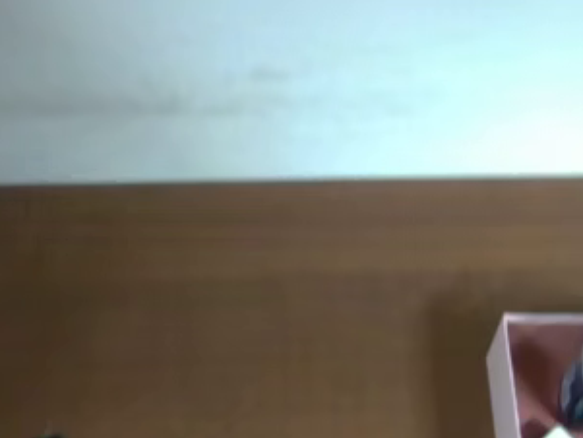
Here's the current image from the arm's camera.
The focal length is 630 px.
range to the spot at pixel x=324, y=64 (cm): 70
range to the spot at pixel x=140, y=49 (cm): 70
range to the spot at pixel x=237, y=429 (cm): 64
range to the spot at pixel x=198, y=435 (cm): 64
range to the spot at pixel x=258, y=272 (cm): 75
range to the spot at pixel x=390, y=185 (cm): 82
